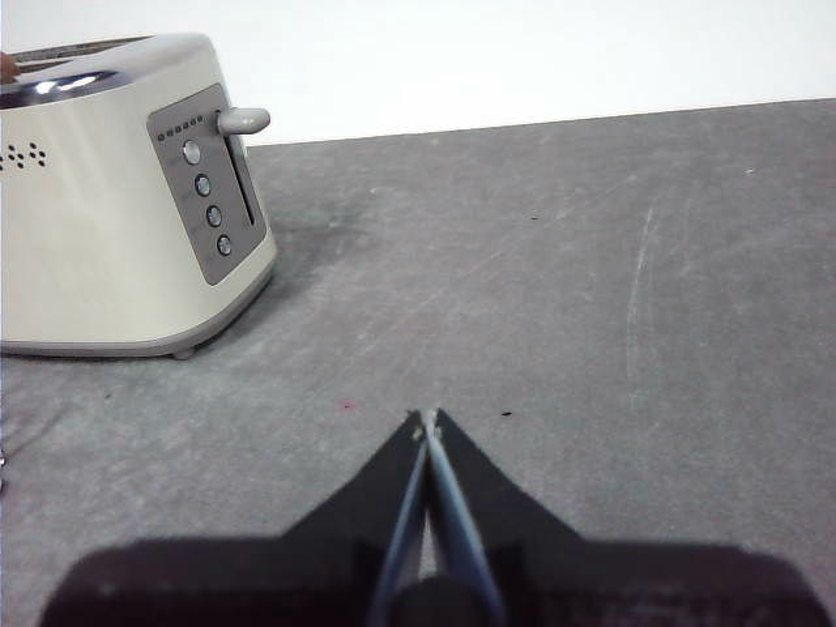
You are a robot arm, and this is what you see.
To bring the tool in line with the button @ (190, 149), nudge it left.
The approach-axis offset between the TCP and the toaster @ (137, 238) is 22.7 centimeters.
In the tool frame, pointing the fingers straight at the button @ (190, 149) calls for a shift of 14.4 centimeters left and 3.4 centimeters up.
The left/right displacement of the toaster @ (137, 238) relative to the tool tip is 16.7 centimeters left.
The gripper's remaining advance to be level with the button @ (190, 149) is 26.3 centimeters.
